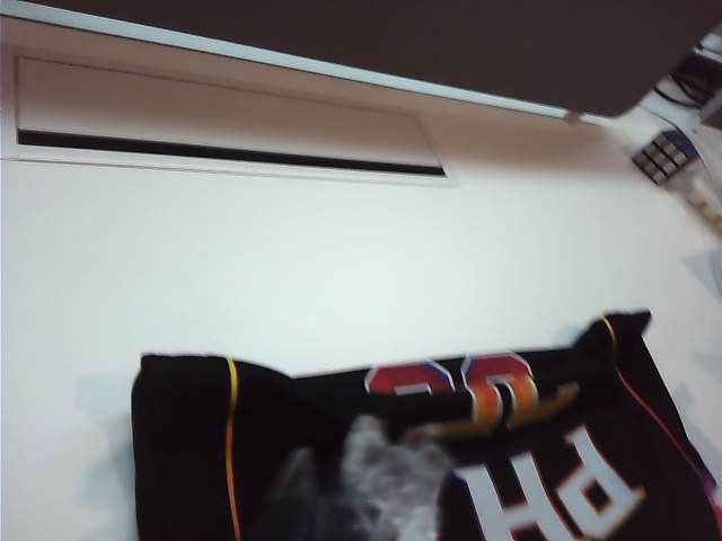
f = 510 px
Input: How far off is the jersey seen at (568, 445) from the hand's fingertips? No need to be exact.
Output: 14 inches from the fingertips.
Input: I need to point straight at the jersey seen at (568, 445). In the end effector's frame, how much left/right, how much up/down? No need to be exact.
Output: Move the gripper 6 inches to the right and 9 inches down.
